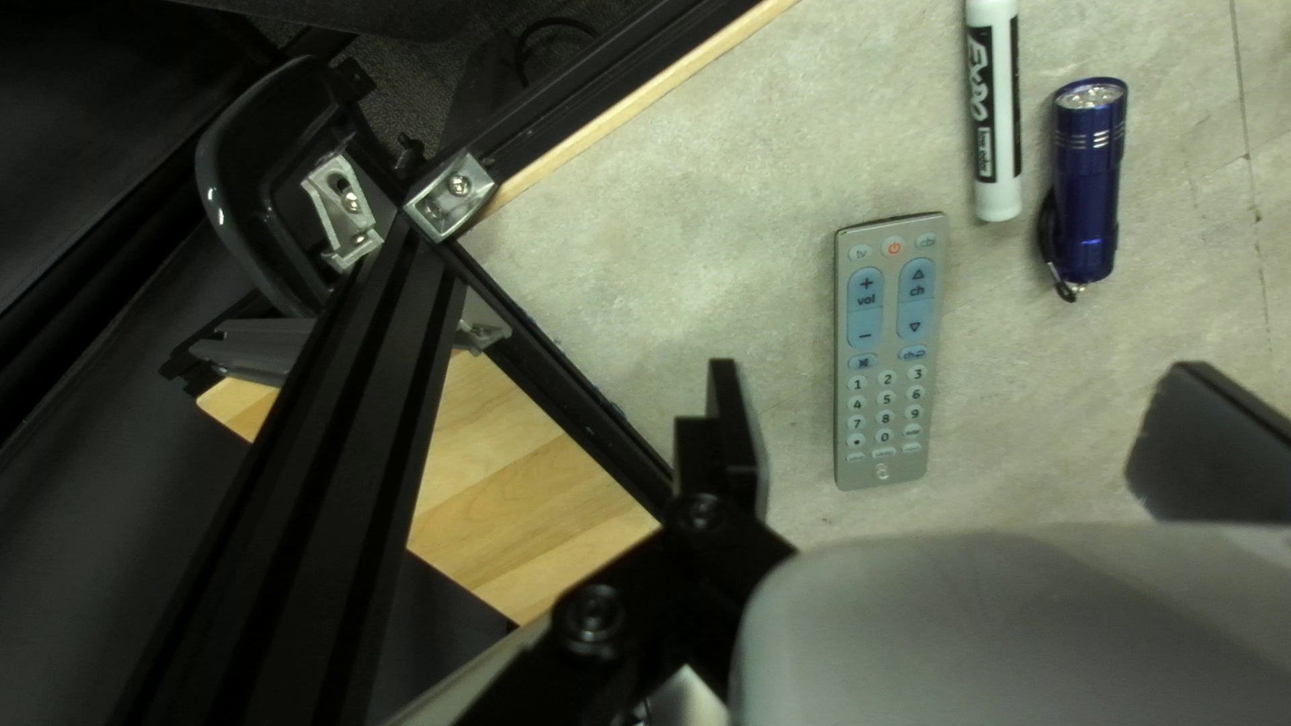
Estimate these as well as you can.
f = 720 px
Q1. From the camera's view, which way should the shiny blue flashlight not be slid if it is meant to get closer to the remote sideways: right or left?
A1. right

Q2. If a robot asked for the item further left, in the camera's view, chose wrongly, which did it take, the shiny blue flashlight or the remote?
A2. the shiny blue flashlight

